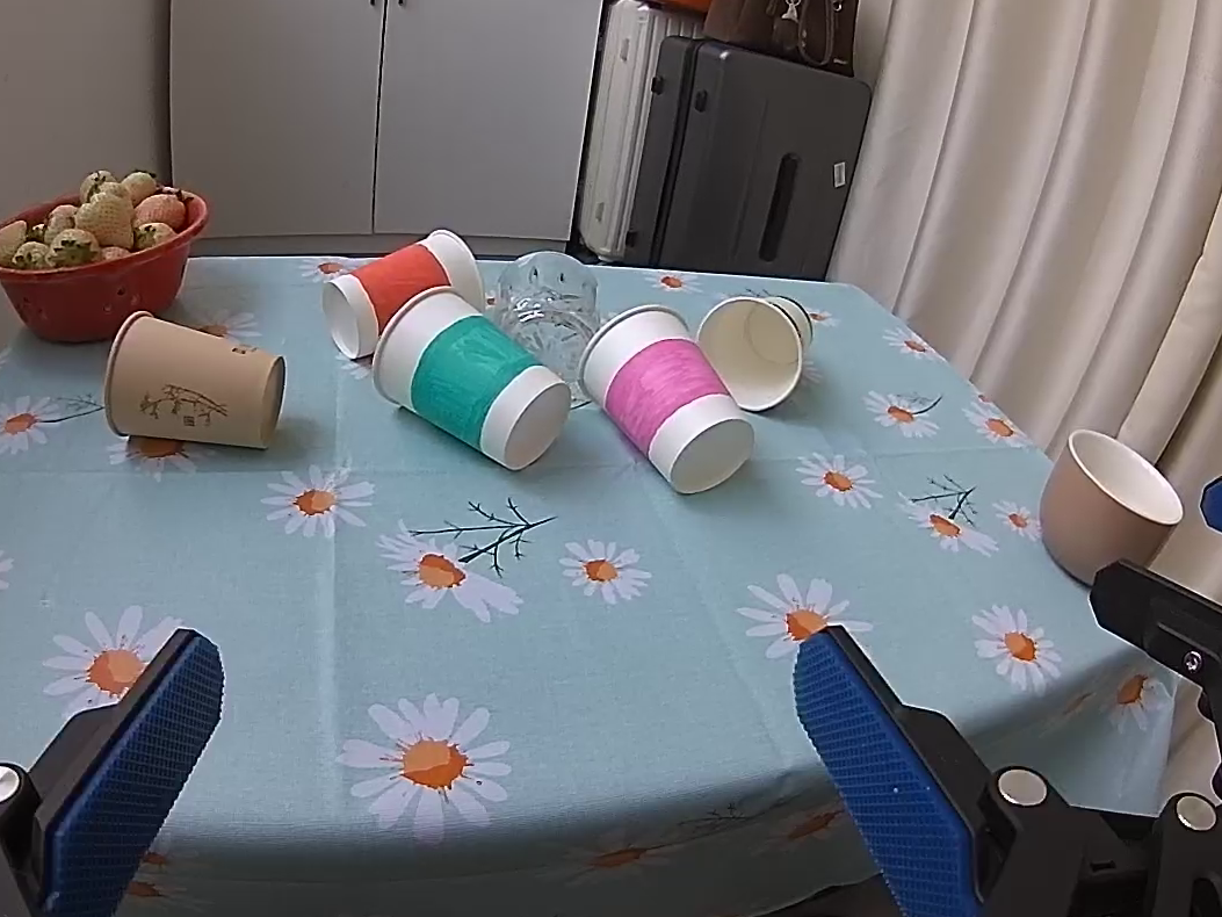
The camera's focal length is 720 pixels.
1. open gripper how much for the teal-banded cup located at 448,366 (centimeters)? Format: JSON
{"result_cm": 6.0}
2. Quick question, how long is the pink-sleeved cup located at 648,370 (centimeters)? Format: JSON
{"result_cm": 11.0}
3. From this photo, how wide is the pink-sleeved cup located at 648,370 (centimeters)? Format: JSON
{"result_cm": 6.0}
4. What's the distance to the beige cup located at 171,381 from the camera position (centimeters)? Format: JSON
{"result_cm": 33.6}
